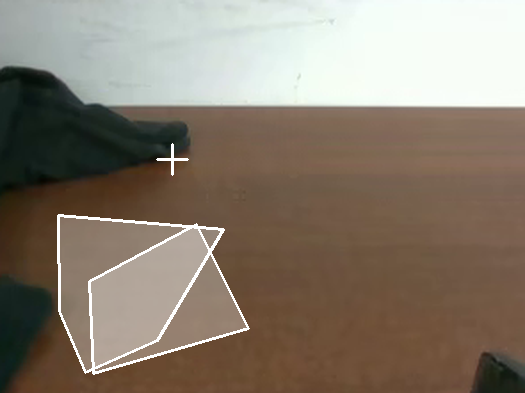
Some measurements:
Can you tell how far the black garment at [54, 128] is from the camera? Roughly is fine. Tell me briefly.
About 17 inches from the camera.

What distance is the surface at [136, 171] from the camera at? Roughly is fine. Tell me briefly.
19 inches or so.

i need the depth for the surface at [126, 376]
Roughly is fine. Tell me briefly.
It's roughly 12 inches from the lens.

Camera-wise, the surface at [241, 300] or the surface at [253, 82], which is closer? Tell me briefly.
The surface at [241, 300].

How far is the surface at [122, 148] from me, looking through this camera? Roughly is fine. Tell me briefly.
Maybe 19 inches.

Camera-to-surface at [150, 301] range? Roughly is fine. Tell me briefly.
Maybe 14 inches.

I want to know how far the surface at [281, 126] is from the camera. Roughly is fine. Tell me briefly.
Maybe 23 inches.

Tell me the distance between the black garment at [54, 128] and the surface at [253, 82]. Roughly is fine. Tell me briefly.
approx 10 inches

